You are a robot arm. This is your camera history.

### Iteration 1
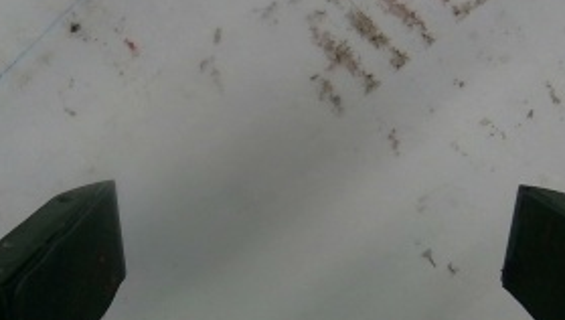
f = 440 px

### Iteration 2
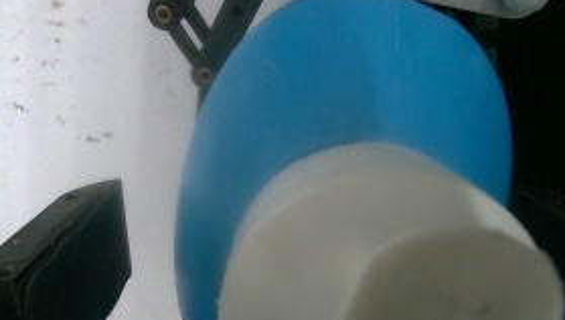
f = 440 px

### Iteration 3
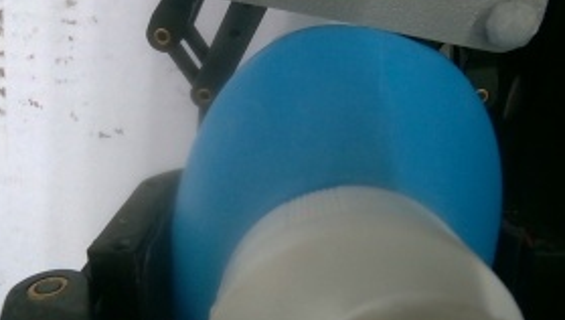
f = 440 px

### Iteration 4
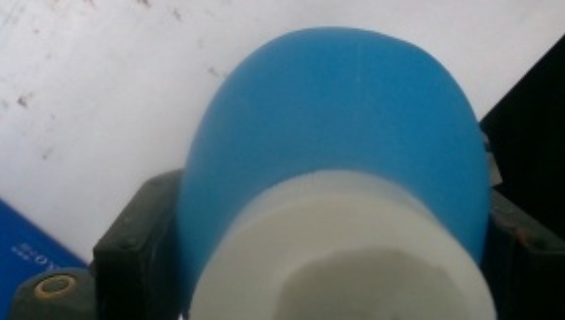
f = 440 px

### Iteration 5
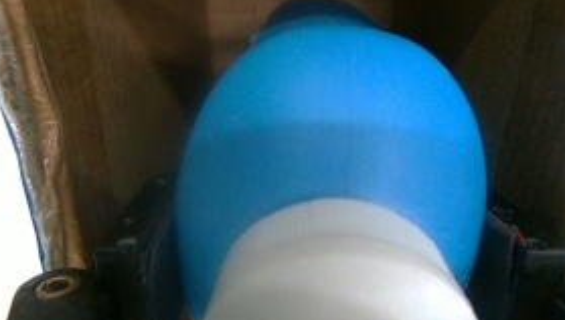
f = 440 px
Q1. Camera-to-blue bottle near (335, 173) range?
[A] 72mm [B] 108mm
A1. [A]

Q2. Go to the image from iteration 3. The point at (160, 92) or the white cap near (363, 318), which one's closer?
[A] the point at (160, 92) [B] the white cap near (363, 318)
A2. [B]

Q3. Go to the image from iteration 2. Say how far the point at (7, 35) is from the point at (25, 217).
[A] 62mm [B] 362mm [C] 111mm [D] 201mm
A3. [C]

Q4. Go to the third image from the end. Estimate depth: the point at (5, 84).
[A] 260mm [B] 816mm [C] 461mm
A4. [A]

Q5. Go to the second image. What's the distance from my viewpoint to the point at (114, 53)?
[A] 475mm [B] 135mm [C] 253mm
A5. [C]

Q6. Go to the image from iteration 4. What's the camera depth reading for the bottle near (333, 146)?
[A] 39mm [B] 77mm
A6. [B]

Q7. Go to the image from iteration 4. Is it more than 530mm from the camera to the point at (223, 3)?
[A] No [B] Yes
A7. [A]

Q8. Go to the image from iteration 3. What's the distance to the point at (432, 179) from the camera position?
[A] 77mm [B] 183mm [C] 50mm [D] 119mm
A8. [A]

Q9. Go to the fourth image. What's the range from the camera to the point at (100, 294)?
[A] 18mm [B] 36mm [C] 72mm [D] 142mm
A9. [C]

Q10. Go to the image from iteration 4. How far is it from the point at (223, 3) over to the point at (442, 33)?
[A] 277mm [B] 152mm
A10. [B]

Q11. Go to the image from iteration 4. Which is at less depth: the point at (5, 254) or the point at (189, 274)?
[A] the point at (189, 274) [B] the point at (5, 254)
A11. [A]

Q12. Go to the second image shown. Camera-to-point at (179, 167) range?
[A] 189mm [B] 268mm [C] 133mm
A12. [B]

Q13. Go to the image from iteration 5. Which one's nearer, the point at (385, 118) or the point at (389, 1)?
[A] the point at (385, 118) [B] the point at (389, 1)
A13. [A]

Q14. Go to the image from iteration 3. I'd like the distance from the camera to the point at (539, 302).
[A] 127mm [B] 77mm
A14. [B]

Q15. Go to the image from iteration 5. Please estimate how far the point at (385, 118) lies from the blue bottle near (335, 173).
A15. 13mm

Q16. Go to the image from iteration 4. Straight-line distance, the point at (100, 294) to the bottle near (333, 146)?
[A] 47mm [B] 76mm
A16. [A]

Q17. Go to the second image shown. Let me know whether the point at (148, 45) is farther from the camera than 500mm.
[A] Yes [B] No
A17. [B]

